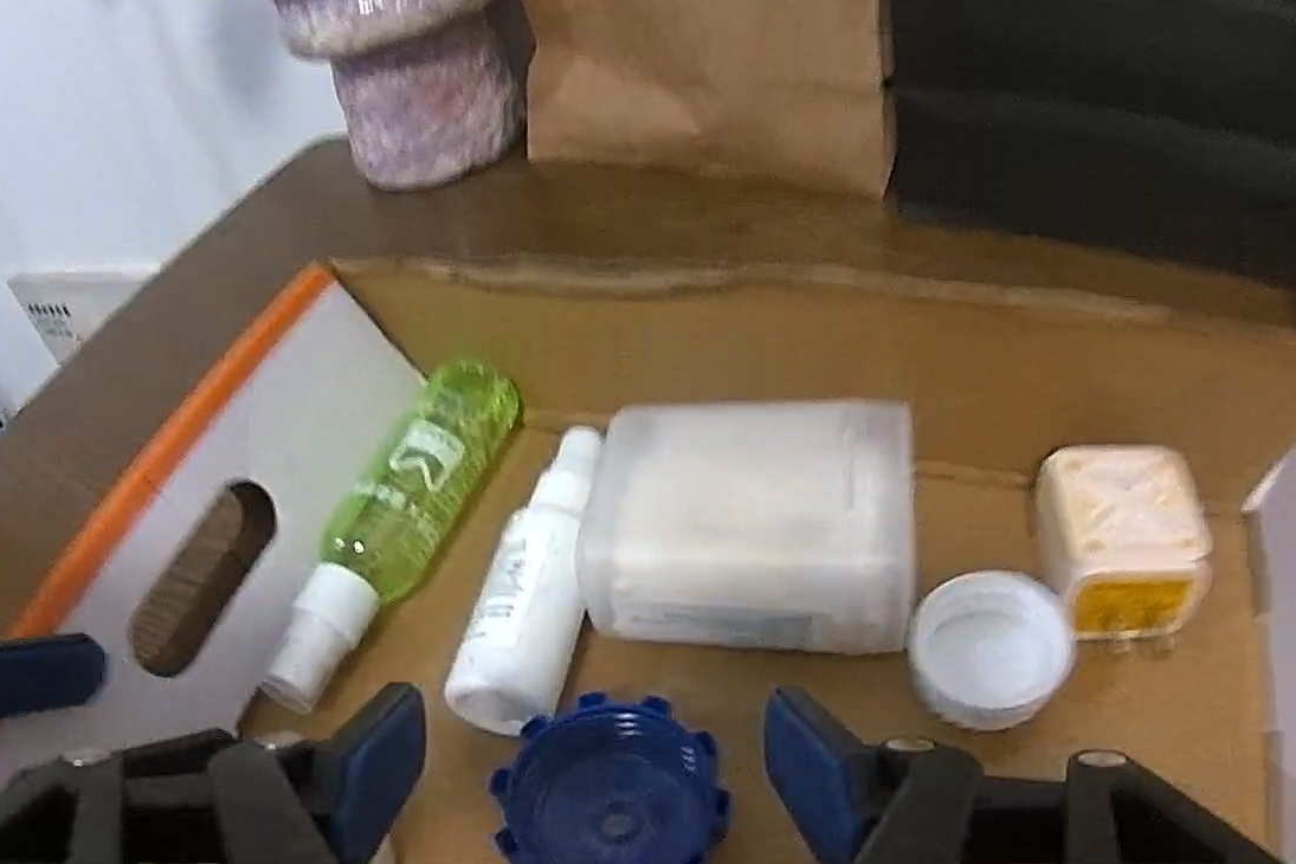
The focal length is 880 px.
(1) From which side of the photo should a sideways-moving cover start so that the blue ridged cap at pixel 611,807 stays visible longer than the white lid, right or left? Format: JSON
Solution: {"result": "right"}
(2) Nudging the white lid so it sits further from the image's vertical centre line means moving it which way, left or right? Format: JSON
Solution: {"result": "right"}
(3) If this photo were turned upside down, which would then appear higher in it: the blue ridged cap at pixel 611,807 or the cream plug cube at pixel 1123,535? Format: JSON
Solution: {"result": "the blue ridged cap"}
